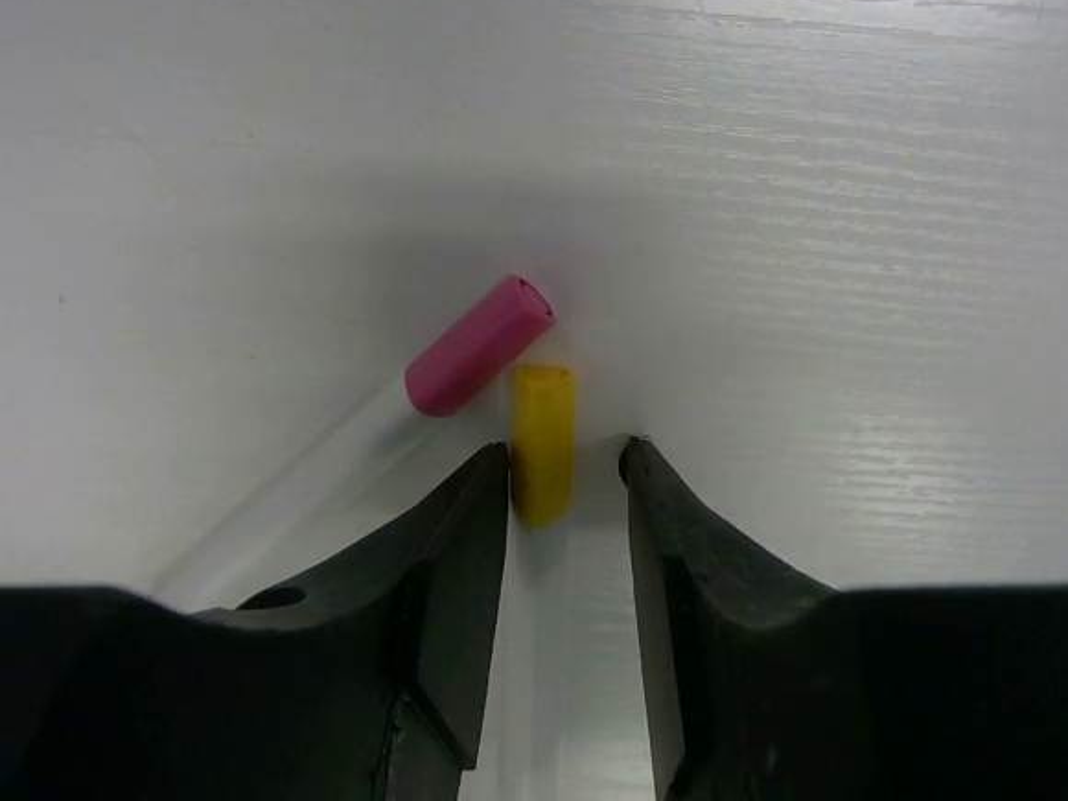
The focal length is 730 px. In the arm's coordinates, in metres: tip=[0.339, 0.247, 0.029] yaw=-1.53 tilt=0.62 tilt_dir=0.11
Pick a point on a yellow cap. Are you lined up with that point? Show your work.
Yellow cap: at (545, 387)
Spot straight below the gripper: (567, 458)
Error right in the image ≈ -0.003 m
Error up in the image ≈ 0.017 m
Image right, in the arm's axes = (cos(yaw), sin(yaw)) = (cos(-1.53), sin(-1.53)) = (0.041, -0.999)
Image up, in the arm's axes = (-sin(yaw), cos(yaw)) = (0.999, 0.041)
Move = error right · image right + error up · image up = -0.003 · (0.041, -0.999) + 0.017 · (0.999, 0.041) = (0.017, 0.004) m
Target = tip + move = (0.339, 0.247) + (0.017, 0.004) = (0.356, 0.251) m
Distance to move = √(0.017² + 0.004²) = 0.017 m
Lined up (within 0.02 m)? 0.017 < 0.02, so yes
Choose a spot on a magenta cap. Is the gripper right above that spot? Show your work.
Magenta cap: at (498, 330)
Spot straight below the gripper: (567, 458)
Error right in the image ≈ -0.012 m
Error up in the image ≈ 0.029 m
Image right, in the arm's axes = (cos(yaw), sin(yaw)) = (cos(-1.53), sin(-1.53)) = (0.041, -0.999)
Image up, in the arm's axes = (-sin(yaw), cos(yaw)) = (0.999, 0.041)
Move = error right · image right + error up · image up = -0.012 · (0.041, -0.999) + 0.029 · (0.999, 0.041) = (0.028, 0.013) m
Target = tip + move = (0.339, 0.247) + (0.028, 0.013) = (0.367, 0.260) m
Distance to move = √(0.028² + 0.013²) = 0.031 m
Lined up (within 0.02 m)? 0.031 ≥ 0.02, so no
